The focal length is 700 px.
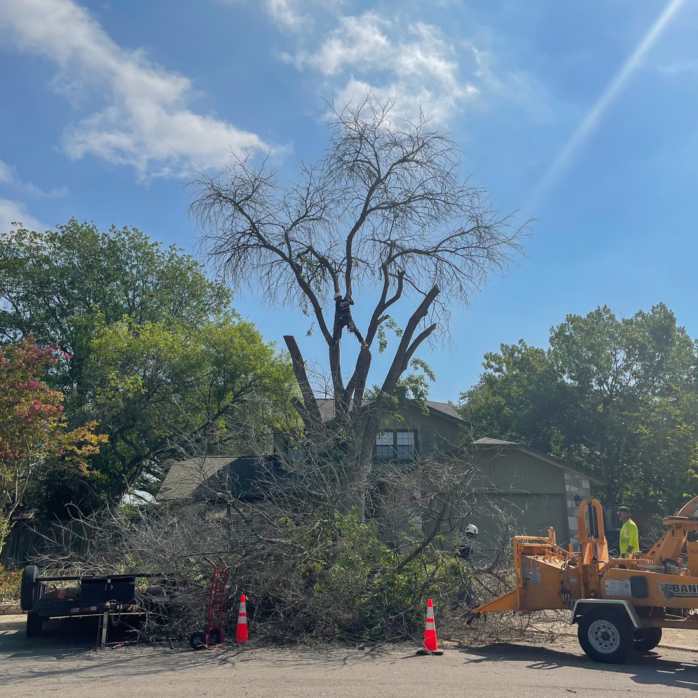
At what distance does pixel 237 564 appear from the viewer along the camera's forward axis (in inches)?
457

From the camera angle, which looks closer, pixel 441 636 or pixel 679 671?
pixel 679 671

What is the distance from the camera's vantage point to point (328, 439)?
14012 millimetres

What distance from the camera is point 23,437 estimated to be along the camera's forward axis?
16.5 metres

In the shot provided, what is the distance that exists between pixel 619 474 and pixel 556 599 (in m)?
22.4

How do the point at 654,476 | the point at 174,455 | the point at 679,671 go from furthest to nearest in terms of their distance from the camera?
the point at 654,476, the point at 174,455, the point at 679,671

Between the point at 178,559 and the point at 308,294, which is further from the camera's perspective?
the point at 308,294

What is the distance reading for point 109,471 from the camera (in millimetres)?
26987

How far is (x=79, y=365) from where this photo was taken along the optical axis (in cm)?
3191

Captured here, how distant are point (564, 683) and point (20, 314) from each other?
3124cm

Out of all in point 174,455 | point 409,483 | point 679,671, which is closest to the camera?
point 679,671

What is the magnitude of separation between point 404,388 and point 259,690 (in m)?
10.2

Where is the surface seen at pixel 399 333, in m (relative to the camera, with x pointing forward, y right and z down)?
(17.56, 1.27, -0.40)

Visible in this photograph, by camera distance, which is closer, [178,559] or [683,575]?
[683,575]

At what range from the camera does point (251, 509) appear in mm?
12566

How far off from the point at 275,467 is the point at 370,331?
4014mm

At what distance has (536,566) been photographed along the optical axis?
10619 mm

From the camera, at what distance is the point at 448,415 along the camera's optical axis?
81.5ft

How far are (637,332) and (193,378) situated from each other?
901 inches

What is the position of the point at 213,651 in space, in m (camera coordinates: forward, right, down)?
(10.43, -2.00, 4.45)

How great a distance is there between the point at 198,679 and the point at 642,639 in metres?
6.11

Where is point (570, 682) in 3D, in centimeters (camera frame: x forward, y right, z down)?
(813, 256, 385)

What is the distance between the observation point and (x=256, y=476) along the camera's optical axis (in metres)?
18.6
